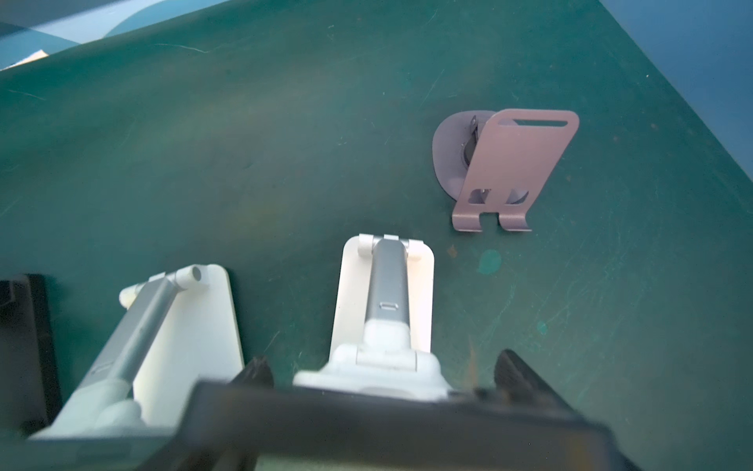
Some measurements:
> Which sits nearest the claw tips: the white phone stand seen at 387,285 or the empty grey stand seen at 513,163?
The white phone stand.
